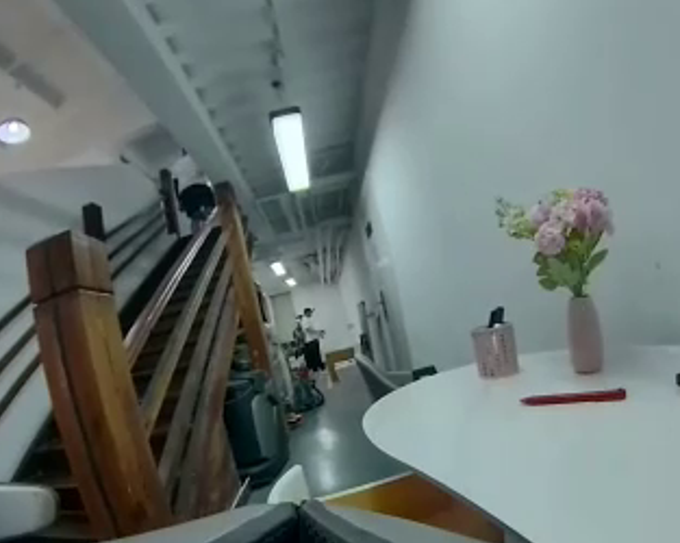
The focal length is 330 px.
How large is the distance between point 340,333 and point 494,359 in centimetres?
415.6

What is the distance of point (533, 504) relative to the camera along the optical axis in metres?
0.215

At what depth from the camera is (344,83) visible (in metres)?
2.454

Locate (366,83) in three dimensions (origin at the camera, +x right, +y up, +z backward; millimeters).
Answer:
(214, 1410, -2405)

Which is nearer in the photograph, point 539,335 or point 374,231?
point 539,335

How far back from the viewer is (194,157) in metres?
2.471

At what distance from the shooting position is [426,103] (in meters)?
1.517

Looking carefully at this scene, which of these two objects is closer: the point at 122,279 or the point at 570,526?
the point at 570,526

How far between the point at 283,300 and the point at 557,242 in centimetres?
442.2

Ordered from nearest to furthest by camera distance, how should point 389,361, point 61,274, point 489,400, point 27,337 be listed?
point 489,400, point 61,274, point 27,337, point 389,361

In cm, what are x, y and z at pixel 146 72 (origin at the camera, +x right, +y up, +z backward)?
(-100.4, 113.8, -155.0)

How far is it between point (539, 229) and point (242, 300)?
254.9cm

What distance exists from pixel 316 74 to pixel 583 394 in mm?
2516

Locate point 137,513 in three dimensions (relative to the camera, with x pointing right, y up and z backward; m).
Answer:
(-0.484, -0.571, -0.563)

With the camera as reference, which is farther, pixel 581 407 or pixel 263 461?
pixel 263 461

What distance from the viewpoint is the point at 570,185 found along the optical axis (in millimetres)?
775

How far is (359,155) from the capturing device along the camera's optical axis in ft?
10.602

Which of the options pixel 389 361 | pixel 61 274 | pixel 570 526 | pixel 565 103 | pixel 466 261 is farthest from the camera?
pixel 389 361

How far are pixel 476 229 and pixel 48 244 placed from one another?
1.438 meters

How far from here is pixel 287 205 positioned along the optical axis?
3.964 m

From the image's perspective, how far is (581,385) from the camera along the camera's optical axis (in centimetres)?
44.5

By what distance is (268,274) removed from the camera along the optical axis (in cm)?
468.3

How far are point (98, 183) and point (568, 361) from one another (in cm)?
452.7
